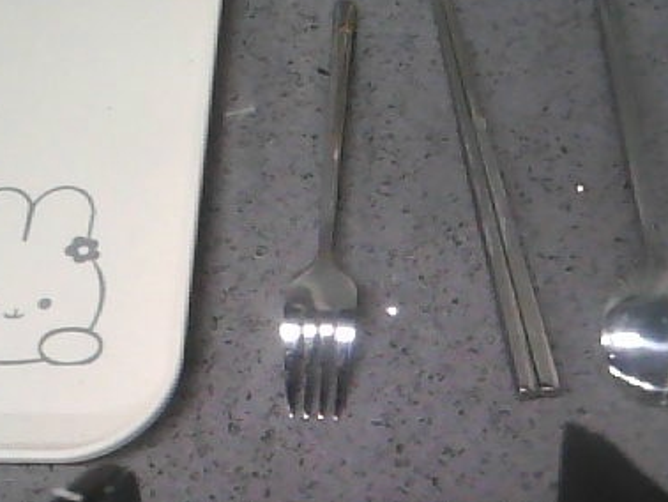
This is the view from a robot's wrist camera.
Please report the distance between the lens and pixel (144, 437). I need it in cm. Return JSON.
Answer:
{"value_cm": 27.4}
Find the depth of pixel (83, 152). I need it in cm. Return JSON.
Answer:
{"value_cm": 33.0}
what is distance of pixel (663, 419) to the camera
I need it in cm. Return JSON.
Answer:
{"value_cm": 27.5}
